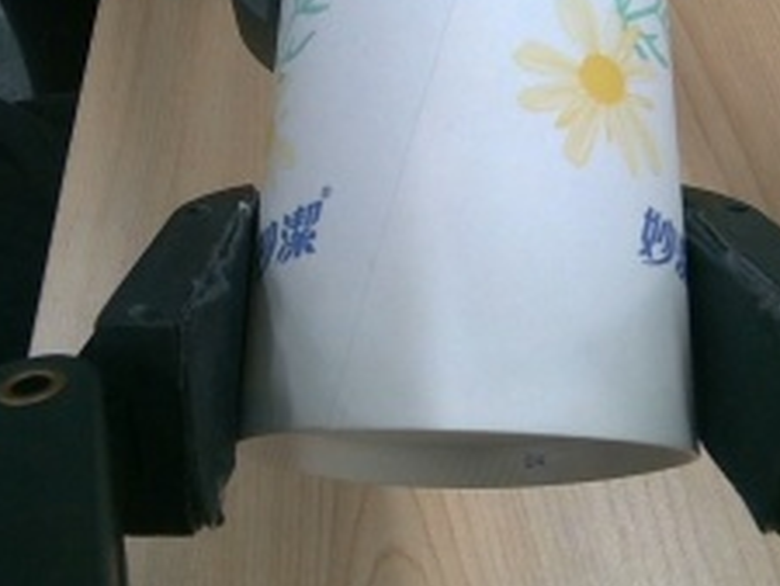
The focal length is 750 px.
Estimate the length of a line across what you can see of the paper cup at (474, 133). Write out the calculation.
Real size ~ 4.5 cm
Edge pixels: (275, 133), (674, 133)
Apparent size = 674 - 275 = 399 px
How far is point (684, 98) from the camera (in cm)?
27.0
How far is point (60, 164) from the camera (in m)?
0.321
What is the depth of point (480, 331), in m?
0.071
